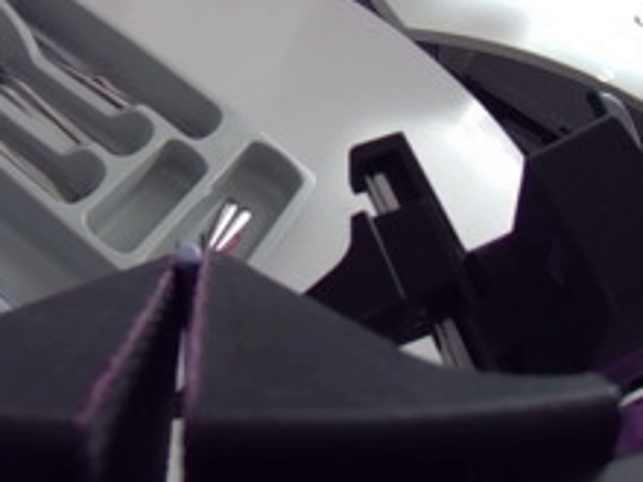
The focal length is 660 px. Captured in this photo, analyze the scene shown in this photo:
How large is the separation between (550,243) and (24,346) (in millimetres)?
125

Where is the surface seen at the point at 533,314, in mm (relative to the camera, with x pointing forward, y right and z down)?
(171, 57, 21)

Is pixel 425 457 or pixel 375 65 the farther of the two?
pixel 375 65

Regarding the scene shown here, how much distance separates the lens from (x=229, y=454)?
4.2 cm

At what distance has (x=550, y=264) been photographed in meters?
0.158

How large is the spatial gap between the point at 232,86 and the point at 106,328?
2.003ft

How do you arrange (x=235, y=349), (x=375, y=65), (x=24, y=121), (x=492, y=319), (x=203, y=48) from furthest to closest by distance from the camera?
(x=375, y=65), (x=203, y=48), (x=24, y=121), (x=492, y=319), (x=235, y=349)

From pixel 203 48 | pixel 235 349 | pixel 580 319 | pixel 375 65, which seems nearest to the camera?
pixel 235 349

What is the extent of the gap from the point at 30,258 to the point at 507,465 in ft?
1.467

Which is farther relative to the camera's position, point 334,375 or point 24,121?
point 24,121

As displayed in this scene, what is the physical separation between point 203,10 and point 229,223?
30.8 cm

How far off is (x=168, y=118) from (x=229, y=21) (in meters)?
0.212

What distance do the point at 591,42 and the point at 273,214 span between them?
0.951 m

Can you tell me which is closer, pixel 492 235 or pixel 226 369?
pixel 226 369

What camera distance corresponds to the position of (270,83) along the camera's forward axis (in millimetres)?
683

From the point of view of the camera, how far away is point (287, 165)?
56.8 cm

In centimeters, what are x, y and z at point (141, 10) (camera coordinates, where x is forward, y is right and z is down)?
(66.5, -19.3, -24.7)

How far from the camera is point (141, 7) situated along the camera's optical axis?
2.190 ft

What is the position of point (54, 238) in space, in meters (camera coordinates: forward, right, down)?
(0.428, -0.181, 0.003)

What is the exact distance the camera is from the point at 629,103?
115.6cm

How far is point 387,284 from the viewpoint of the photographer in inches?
7.51

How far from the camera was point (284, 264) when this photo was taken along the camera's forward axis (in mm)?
545

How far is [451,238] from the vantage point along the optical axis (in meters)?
0.194
